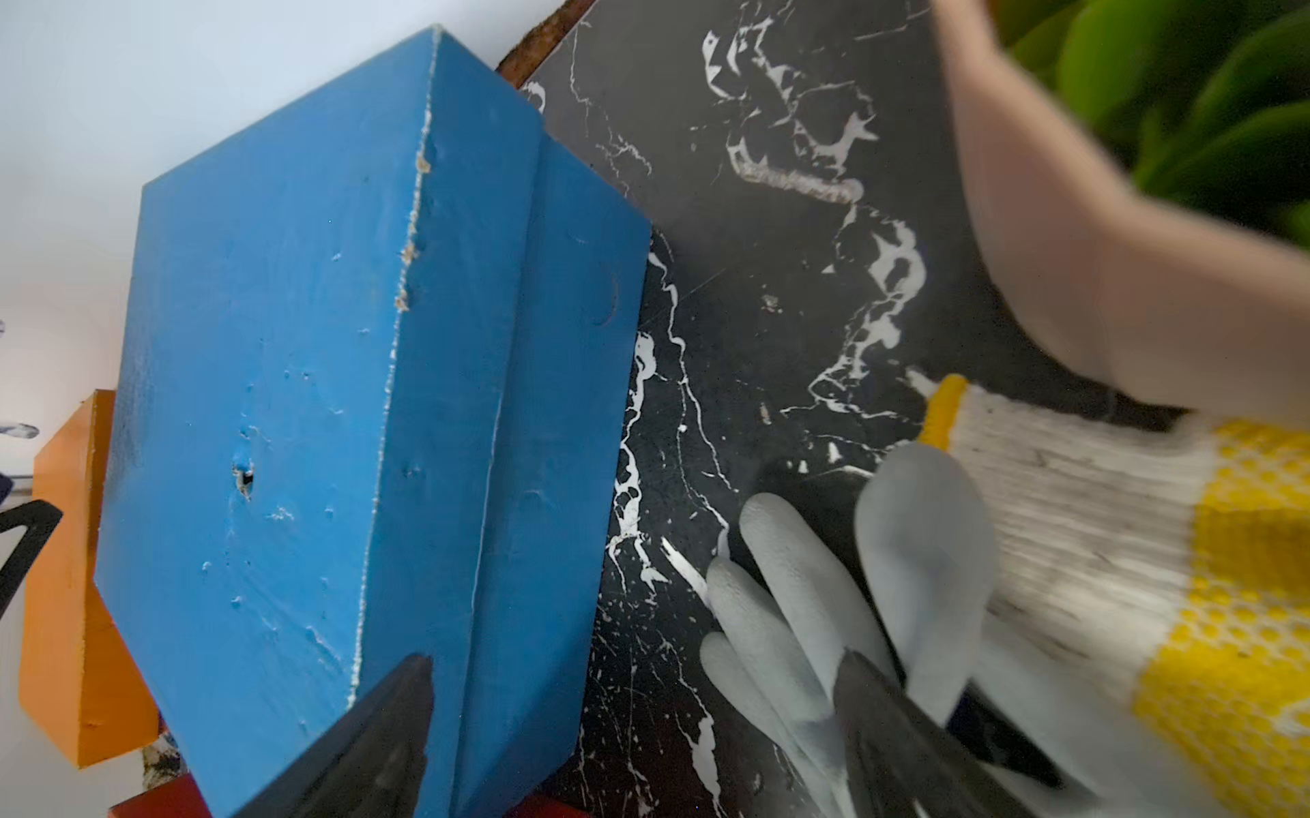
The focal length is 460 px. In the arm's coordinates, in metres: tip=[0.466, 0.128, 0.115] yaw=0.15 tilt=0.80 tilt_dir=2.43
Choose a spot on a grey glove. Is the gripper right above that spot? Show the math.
Grey glove: at (817, 601)
Going straight down, the gripper lands at: (765, 593)
Error right in the image ≈ 0.018 m
Error up in the image ≈ 0.001 m
Image right, in the arm's axes = (cos(yaw), sin(yaw)) = (cos(0.15), sin(0.15)) = (0.989, 0.149)
Image up, in the arm's axes = (-sin(yaw), cos(yaw)) = (-0.149, 0.989)
Move = error right * image right + error up * image up = 0.018 * (0.989, 0.149) + 0.001 * (-0.149, 0.989) = (0.018, 0.004) m
New position = tip + move = (0.466, 0.128) + (0.018, 0.004) = (0.484, 0.132) m
Length of the move = sqrt(0.018^2 + 0.004^2) = 0.018 m
Lined up (within 0.02 m)? 0.018 < 0.02, so yes
